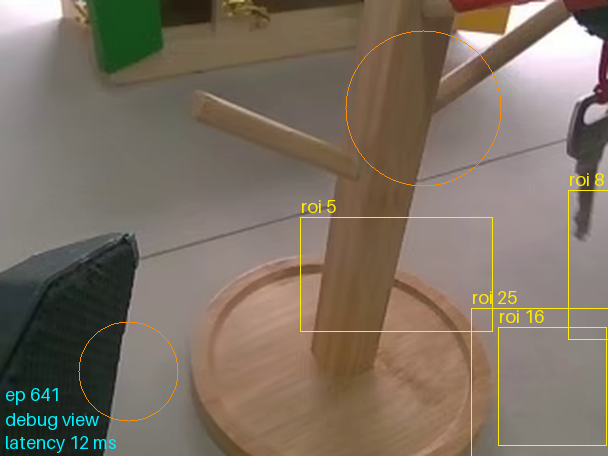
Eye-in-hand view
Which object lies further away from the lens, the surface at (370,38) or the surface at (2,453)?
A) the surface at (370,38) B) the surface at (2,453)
A
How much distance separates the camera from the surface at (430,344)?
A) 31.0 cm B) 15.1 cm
A
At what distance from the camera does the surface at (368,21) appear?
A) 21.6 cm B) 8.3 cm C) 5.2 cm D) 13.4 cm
A
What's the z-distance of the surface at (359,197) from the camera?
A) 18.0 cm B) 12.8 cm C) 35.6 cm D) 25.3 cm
D
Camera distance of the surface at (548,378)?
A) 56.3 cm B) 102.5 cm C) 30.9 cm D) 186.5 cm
C
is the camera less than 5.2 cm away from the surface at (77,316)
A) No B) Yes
A
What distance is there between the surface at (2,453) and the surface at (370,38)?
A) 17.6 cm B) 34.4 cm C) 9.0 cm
A
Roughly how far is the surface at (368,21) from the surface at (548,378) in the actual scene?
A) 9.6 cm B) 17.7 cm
B
